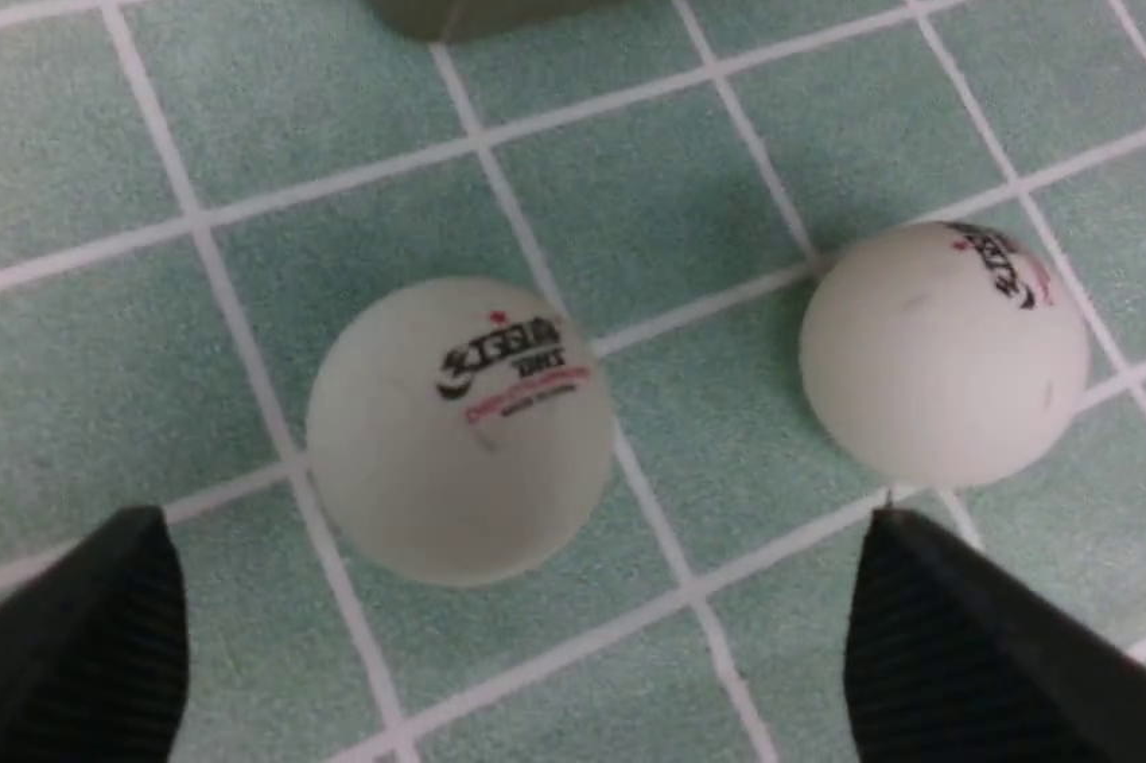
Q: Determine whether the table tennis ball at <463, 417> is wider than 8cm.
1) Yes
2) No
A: 2)
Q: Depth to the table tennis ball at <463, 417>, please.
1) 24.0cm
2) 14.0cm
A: 2)
